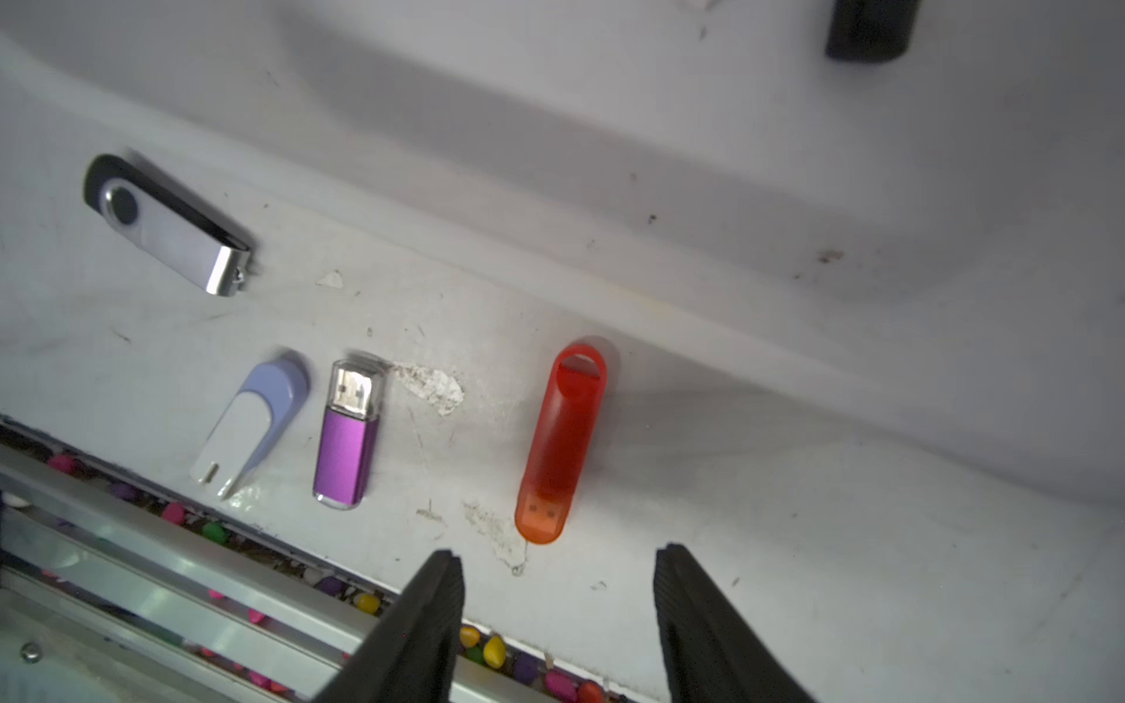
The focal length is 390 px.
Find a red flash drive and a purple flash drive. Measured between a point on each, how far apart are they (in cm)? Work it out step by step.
Red flash drive: at (563, 444), depth ≈ 12.4 cm
Purple flash drive: at (348, 439), depth ≈ 13.6 cm
Gap across the image ≈ 7.4 cm
Depth gap = 13.6 - 12.4 = 1.2 cm
Straight-line distance = √(gap across the image² + depth gap²) = √(7.4² + 1.2²) = 7.5 cm
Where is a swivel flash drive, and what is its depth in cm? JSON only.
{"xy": [168, 224], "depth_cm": 12.8}
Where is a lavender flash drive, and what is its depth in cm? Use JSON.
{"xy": [249, 427], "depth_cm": 13.8}
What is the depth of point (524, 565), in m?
0.14
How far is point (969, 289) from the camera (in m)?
0.10
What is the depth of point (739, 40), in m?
0.10
